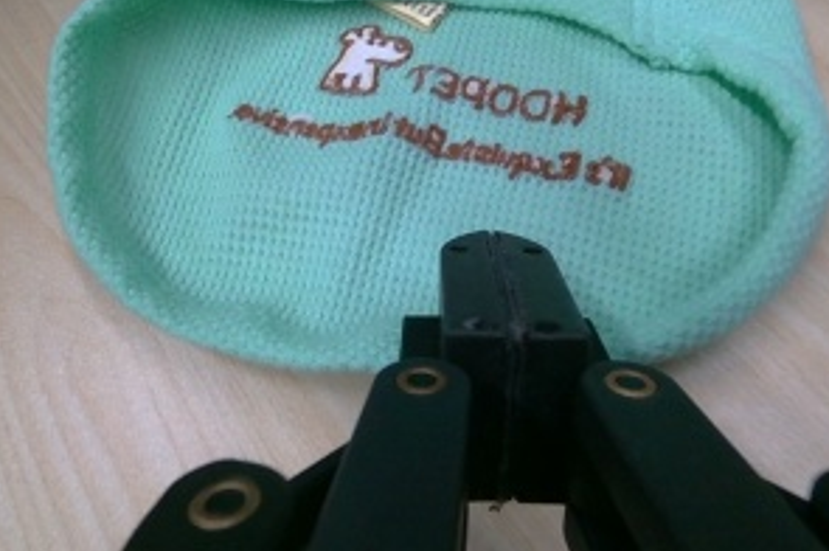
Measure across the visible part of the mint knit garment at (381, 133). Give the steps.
Physical span ≈ 18.0 cm
Opposite edges: (49, 133), (827, 133)
Apparent span = 827 − 49 = 778 px
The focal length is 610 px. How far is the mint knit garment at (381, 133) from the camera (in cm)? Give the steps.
Distance = focal length × physical span / apparent span = 610 × 18.0 / 778 = 14.1 cm
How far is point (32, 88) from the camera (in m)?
0.17
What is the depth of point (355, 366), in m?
0.10
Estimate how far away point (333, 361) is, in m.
0.11
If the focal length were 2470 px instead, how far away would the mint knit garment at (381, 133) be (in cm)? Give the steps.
Distance = focal length × physical span / apparent span = 2470 × 18.0 / 778 = 57.1 cm
